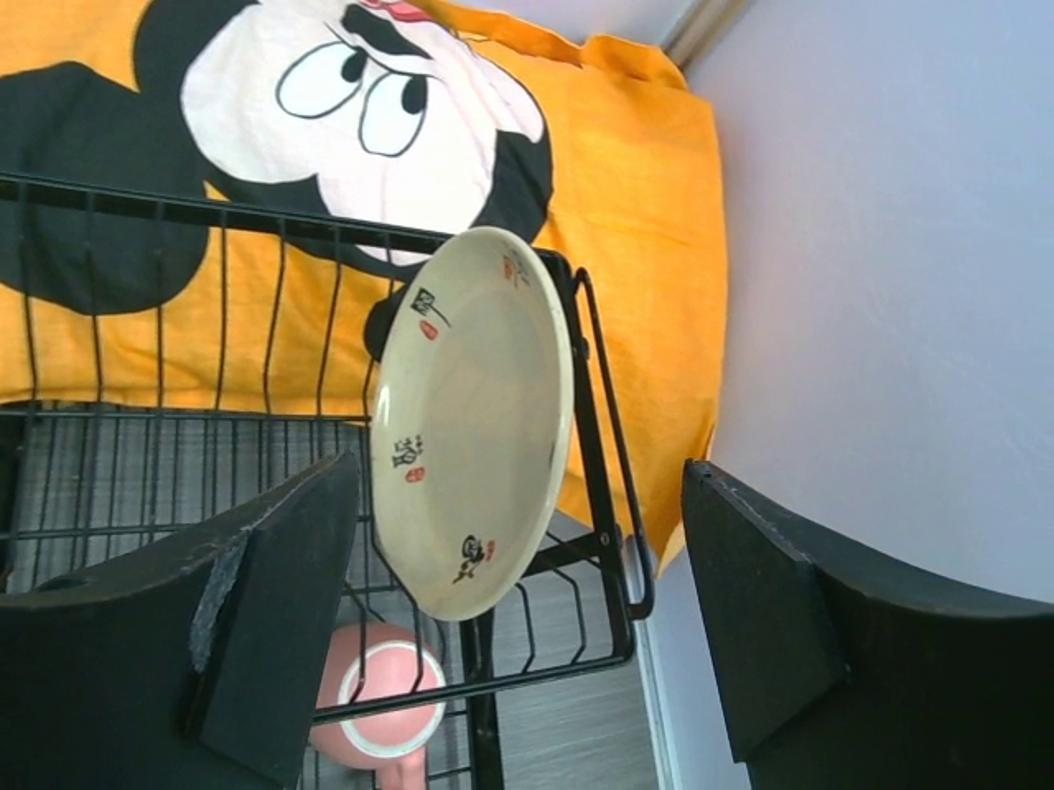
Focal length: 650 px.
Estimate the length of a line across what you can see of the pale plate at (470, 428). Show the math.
True span ~ 14.3 cm
Opposite edges: (445, 619), (497, 229)
Span in pixels = sqrt((497 - 445)**2 + (619 - 229)**2) = 393 px
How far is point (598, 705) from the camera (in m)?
0.515
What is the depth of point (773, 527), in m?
0.098
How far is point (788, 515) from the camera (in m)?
0.105
